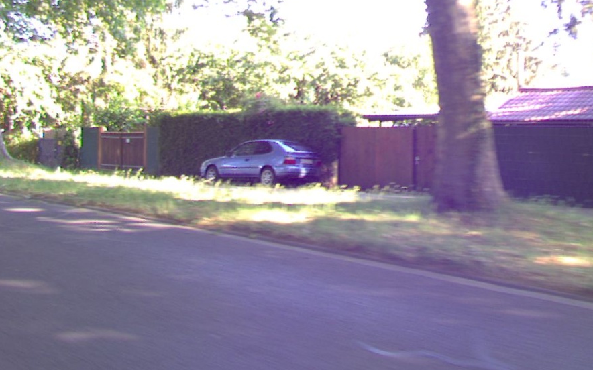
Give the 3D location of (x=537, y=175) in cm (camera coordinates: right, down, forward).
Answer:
(546, -17, 1467)

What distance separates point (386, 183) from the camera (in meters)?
18.4

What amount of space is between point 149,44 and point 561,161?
2756cm

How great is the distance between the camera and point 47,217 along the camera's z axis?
11.0 m

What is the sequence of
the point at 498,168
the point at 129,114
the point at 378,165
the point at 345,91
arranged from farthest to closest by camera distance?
the point at 129,114
the point at 345,91
the point at 378,165
the point at 498,168

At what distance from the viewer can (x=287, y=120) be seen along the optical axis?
21.4m

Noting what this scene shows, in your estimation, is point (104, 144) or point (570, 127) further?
point (104, 144)

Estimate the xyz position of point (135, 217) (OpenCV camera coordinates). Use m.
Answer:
(-2.35, 0.43, 10.63)

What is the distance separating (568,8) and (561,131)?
283cm

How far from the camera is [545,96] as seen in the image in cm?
1913

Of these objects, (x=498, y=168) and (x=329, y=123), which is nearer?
(x=498, y=168)

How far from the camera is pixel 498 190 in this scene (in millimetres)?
8596

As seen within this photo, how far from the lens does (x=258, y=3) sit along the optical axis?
1510 centimetres

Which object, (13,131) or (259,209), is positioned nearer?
(259,209)

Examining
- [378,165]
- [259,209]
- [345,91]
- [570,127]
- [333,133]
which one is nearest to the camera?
[259,209]

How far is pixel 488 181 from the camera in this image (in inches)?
334

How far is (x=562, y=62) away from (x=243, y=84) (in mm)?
14378

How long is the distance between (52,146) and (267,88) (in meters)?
13.9

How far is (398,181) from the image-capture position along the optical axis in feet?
59.4

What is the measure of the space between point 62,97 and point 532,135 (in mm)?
27077

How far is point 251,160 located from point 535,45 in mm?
9015

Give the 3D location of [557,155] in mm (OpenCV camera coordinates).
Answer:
(5818, -611, 14323)

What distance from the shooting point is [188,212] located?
10.3 metres
